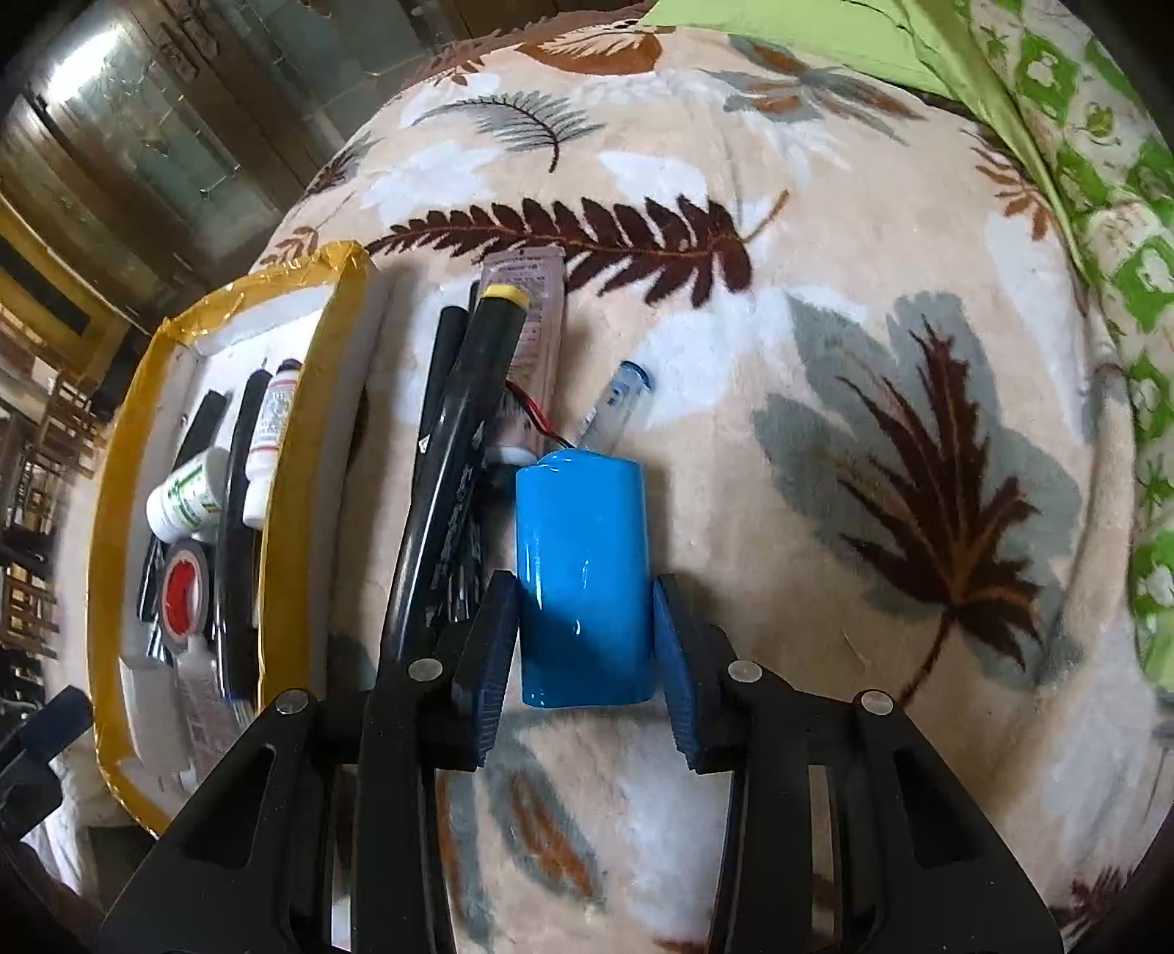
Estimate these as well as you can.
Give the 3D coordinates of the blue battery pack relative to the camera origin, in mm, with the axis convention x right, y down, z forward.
(0, 23, 111)
